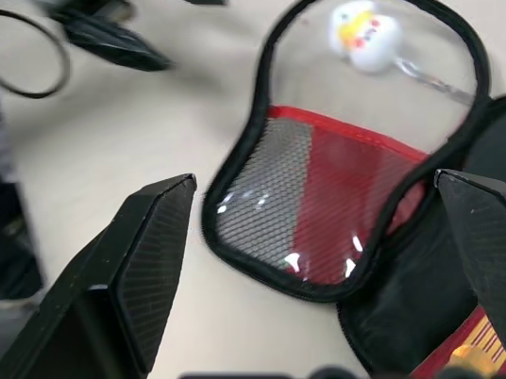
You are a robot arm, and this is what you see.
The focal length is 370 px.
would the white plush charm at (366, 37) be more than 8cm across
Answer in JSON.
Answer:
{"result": false}
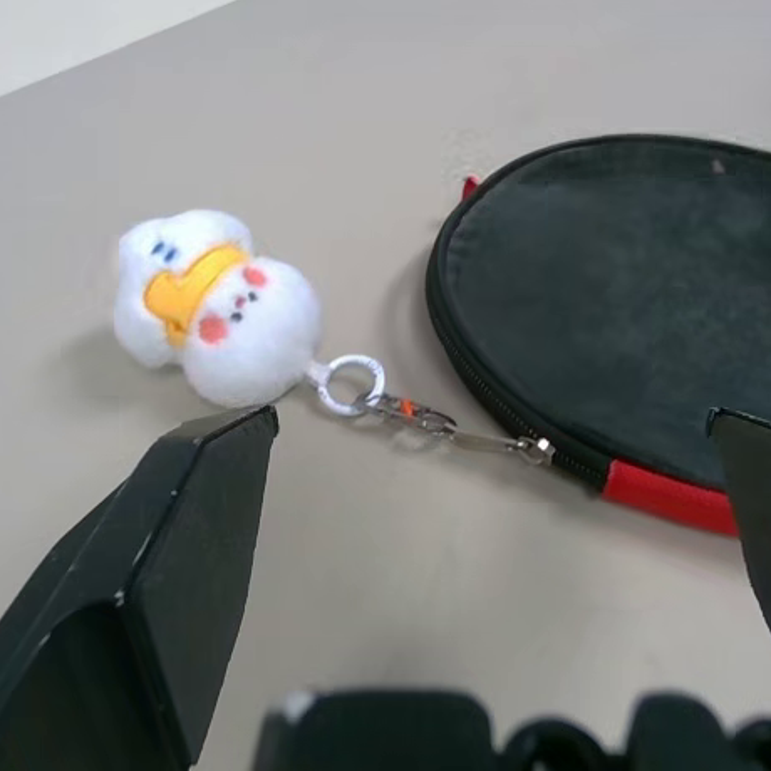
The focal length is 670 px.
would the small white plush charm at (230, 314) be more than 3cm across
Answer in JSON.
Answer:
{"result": true}
